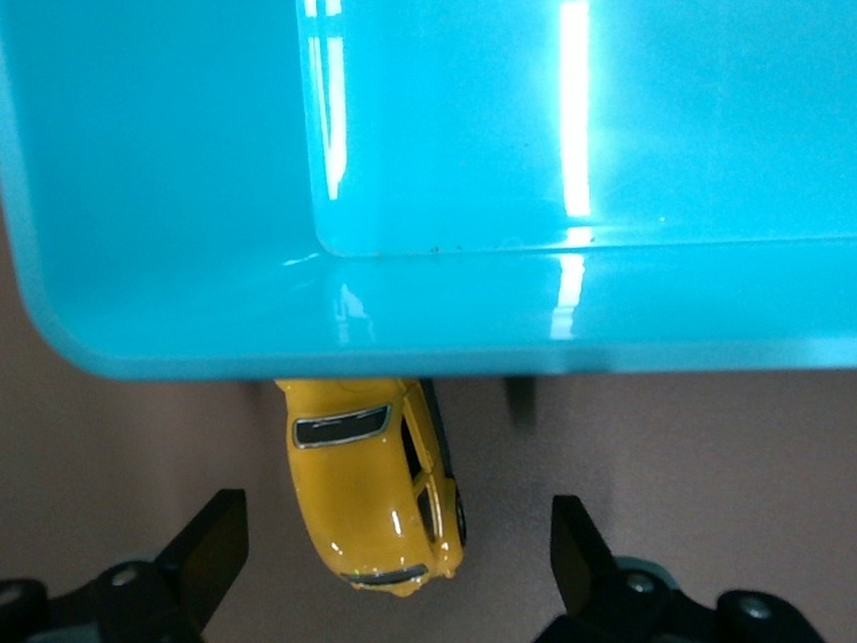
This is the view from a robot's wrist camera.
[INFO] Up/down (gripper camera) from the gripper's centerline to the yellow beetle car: up
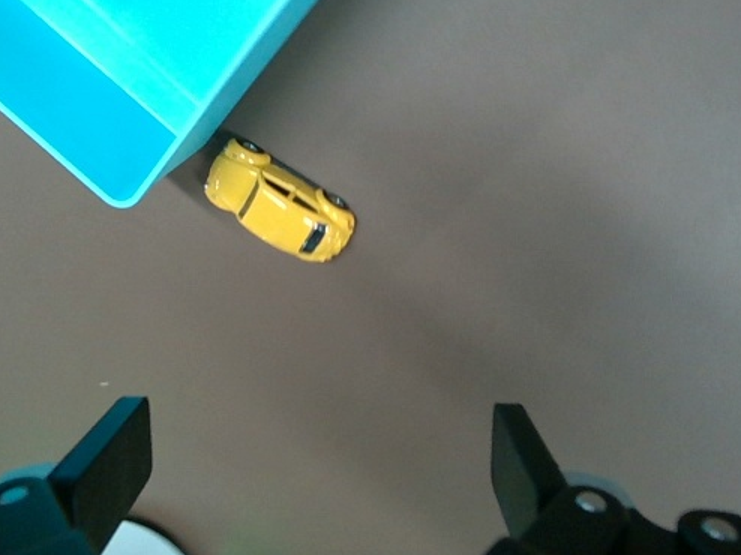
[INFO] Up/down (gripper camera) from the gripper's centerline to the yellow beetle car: up
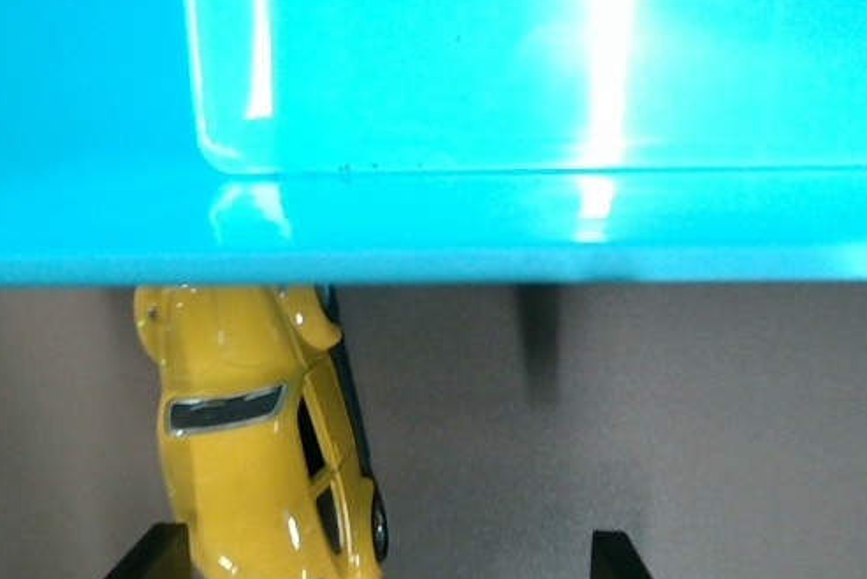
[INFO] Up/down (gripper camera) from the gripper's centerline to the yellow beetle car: up
